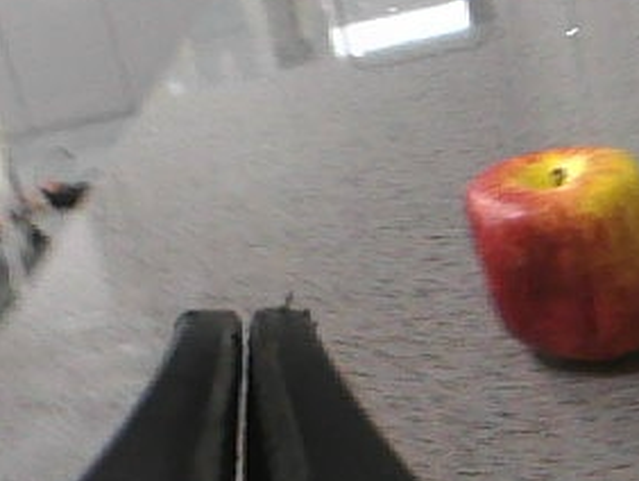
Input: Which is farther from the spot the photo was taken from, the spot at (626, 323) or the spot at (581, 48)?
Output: The spot at (581, 48)
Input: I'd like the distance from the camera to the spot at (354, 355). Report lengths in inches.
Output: 17.0 inches
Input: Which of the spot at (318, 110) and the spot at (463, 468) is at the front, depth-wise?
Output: The spot at (463, 468)
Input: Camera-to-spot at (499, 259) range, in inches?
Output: 15.1 inches
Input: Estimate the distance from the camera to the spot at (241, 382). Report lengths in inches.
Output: 4.5 inches
